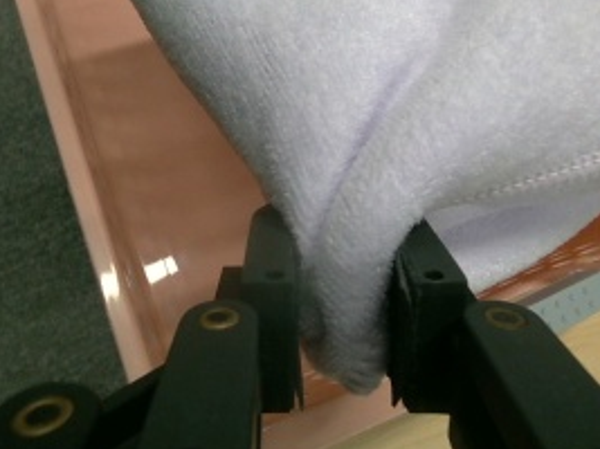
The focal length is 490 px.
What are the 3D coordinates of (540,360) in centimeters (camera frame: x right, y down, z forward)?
(3.0, 1.7, 6.3)

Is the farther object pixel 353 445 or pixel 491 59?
pixel 353 445

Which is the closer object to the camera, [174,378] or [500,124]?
[174,378]

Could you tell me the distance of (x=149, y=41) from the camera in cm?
24.0

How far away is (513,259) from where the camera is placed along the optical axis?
0.399ft

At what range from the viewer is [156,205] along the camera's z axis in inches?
8.54

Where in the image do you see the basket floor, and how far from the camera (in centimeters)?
(149, 144), 22.4 centimeters

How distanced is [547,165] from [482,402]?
7.0 cm

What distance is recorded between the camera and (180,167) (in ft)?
0.738

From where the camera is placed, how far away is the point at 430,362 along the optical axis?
0.080 meters

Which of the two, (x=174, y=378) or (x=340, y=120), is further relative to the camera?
(x=340, y=120)

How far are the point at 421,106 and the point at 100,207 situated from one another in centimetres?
8.4

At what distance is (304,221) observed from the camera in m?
0.091

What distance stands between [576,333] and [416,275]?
21.3cm

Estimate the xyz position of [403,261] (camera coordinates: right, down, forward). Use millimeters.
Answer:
(17, 6, 83)

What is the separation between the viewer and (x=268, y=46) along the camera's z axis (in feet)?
0.293

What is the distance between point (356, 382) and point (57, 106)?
0.349ft

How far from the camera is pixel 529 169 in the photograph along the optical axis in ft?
0.376
